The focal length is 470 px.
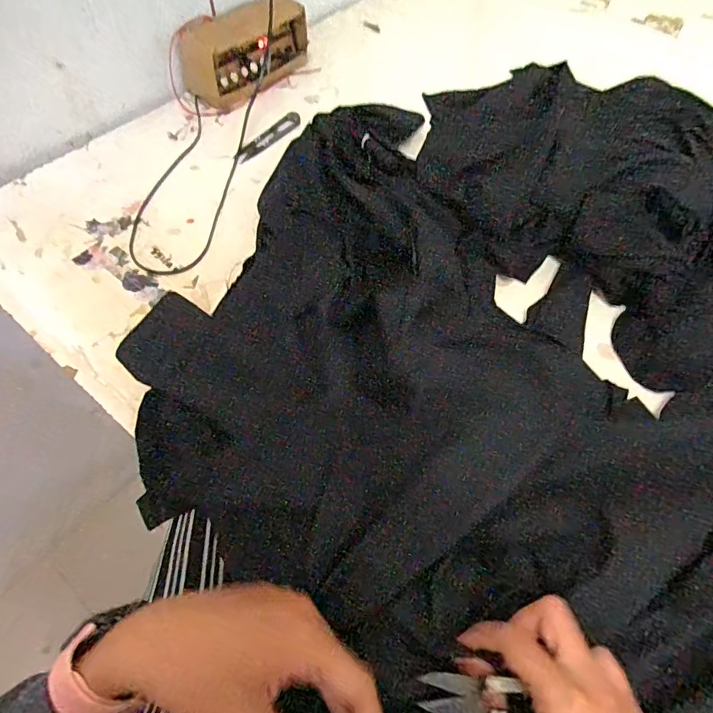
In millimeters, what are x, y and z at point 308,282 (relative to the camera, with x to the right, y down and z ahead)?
(-45, -69, 440)

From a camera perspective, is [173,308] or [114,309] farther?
[114,309]

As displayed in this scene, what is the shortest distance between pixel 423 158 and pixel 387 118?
0.12m

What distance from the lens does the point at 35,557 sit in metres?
1.06

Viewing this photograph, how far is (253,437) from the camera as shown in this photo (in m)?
0.39

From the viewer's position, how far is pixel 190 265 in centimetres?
51.4

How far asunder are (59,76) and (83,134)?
70mm

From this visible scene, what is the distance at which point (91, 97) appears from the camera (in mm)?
580

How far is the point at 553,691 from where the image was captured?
0.24m

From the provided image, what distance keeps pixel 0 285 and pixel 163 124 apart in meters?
0.29

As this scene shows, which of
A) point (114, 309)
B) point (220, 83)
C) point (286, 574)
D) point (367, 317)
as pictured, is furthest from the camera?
point (220, 83)

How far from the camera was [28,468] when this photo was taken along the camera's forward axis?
0.95m

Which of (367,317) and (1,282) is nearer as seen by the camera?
(367,317)

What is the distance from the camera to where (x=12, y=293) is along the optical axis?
477 mm

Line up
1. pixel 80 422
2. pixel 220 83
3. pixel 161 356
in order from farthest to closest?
pixel 80 422 → pixel 220 83 → pixel 161 356

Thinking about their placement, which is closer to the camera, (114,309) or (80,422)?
(114,309)

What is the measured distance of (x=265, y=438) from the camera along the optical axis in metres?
0.39

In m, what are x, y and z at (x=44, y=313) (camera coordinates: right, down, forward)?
(-0.311, -0.043, 0.467)

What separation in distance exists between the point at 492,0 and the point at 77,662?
3.573 feet

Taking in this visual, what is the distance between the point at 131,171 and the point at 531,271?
48.6 centimetres

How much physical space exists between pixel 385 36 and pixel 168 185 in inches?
18.21

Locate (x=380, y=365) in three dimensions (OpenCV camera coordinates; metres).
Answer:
(0.022, 0.008, 0.426)

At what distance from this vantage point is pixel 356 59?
0.72 meters
